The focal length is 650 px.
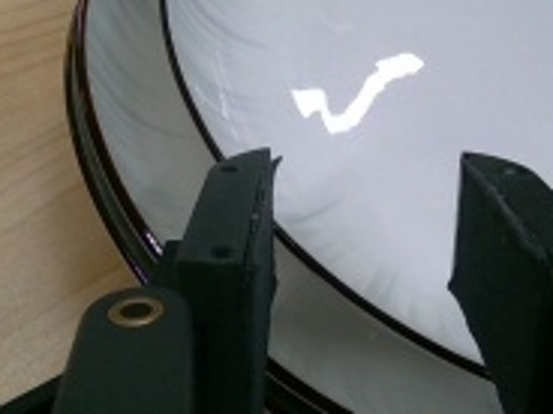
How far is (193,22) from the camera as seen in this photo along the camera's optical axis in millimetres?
158

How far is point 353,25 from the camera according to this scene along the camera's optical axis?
18.7 centimetres

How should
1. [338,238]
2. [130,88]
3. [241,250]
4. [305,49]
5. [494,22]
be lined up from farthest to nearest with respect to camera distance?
[494,22] > [305,49] > [338,238] > [130,88] > [241,250]

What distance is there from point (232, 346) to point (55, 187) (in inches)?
3.73

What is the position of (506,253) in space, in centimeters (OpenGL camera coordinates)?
(2.8, -0.6, -8.0)

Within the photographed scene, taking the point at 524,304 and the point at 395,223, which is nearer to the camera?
the point at 524,304

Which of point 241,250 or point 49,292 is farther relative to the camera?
point 49,292

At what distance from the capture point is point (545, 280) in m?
0.071

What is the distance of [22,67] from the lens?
169mm

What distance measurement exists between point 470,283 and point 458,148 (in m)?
0.100

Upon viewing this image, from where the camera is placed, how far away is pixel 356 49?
0.185 metres

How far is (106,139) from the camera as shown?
10.9 cm

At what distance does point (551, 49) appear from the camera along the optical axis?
20.6 centimetres

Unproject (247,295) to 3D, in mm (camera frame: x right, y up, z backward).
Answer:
(-3, -10, -74)

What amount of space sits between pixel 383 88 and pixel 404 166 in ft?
0.082

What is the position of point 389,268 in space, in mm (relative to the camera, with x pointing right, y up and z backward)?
(26, -14, -148)

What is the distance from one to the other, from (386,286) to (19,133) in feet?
0.307

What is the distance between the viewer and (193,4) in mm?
159

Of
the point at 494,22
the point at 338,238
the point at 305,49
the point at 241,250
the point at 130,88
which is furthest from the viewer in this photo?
the point at 494,22

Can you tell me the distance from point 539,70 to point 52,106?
0.146m

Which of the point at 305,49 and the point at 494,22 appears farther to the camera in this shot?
the point at 494,22

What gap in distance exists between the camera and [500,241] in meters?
0.081

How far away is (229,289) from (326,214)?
82 mm
